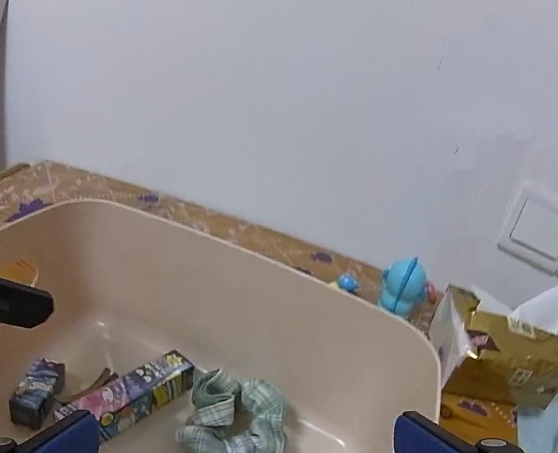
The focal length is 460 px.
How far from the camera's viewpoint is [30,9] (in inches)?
23.95

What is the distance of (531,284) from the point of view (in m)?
0.529

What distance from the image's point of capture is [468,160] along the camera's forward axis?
0.508 metres

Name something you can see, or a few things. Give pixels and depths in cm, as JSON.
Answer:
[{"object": "green plaid scrunchie", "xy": [235, 424], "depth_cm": 29.2}, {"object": "gold tissue pack", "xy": [505, 356], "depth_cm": 37.9}, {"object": "small dark printed box", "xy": [37, 390], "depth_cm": 28.1}, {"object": "long cartoon-printed box", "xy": [139, 393], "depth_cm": 30.2}, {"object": "beige plastic basket", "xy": [164, 238], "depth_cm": 33.9}]

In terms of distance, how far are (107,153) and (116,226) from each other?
35.9 cm

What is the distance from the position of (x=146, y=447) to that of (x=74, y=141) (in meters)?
0.538

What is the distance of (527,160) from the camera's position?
1.584 feet

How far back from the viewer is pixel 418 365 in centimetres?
27.1

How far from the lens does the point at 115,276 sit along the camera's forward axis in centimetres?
36.9

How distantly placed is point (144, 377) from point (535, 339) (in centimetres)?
36.6

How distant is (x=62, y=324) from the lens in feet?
1.193

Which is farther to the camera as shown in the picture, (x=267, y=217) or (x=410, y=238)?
(x=267, y=217)

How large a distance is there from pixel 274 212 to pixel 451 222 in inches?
9.01

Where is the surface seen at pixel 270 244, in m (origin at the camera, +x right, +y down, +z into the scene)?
(-0.011, 0.023, 0.587)

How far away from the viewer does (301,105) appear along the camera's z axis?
0.550 meters

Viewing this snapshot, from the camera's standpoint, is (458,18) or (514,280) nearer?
(458,18)

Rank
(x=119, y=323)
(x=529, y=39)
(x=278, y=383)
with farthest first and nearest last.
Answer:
(x=529, y=39) > (x=119, y=323) > (x=278, y=383)

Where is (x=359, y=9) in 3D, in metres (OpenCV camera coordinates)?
(0.093, -0.251, 0.485)
